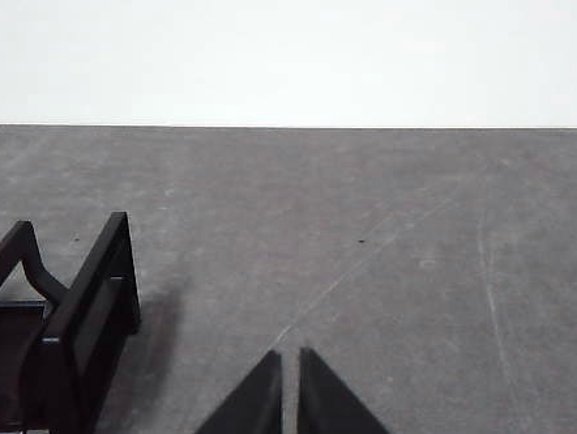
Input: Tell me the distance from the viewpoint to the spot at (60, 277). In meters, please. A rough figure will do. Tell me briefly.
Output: 0.41 m or so.
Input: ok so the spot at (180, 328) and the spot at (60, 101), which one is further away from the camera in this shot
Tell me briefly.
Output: Farther: the spot at (60, 101)
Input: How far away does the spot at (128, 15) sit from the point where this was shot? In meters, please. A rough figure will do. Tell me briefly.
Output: About 0.67 m from the camera.
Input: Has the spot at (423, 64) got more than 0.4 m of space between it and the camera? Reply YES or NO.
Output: YES
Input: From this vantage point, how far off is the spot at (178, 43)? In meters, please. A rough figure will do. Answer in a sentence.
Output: I'd say 0.68 m.
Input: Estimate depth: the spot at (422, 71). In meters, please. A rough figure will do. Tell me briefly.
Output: Roughly 0.69 m from the viewpoint.
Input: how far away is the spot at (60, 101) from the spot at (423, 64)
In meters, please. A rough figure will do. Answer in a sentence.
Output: My estimate is 0.43 m.
